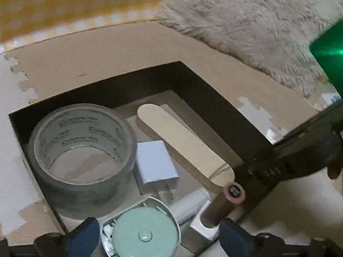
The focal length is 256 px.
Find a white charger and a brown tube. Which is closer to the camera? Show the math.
White charger: at (156, 167), depth ~ 23.9 cm
Brown tube: at (225, 201), depth ~ 16.3 cm
Compare the depths: 16.3 < 23.9
Closer: brown tube
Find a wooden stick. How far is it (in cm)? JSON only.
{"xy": [176, 138], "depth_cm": 27.8}
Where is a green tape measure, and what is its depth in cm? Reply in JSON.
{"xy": [145, 236], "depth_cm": 18.1}
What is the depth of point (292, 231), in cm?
25.5
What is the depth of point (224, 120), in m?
0.27
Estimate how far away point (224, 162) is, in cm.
27.2
